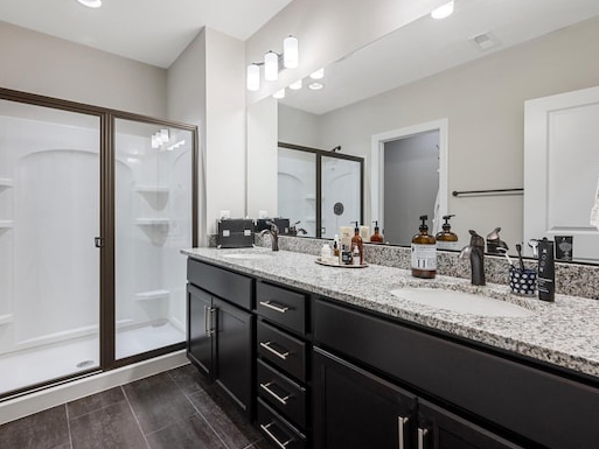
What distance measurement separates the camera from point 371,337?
0.93 metres

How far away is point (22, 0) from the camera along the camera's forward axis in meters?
1.86

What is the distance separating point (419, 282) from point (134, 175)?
7.12 ft

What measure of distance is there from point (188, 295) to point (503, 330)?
5.88 feet

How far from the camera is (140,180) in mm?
2390

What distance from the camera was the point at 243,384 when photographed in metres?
1.47

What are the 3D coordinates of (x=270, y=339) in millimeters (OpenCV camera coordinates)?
(-126, 477, 1303)

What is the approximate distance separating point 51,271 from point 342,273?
2.35 m

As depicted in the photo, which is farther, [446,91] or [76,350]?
[76,350]

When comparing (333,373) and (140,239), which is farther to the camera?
(140,239)

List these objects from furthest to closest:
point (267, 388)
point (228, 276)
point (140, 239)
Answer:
point (140, 239)
point (228, 276)
point (267, 388)

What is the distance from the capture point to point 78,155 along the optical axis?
2333 mm

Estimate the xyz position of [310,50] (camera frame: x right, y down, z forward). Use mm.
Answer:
(60, -1102, 1942)

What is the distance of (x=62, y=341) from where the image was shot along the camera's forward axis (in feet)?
7.61

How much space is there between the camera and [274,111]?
221cm

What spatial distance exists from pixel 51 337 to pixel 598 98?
333 cm

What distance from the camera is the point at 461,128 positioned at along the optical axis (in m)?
1.30

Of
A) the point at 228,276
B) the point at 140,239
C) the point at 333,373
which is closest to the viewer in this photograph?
the point at 333,373

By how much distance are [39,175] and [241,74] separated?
5.77 ft

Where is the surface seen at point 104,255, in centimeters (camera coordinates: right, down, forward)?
(-128, 20, 196)

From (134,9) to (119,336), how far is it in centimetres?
229

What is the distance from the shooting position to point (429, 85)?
1385mm

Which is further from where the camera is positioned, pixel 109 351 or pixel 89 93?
pixel 89 93
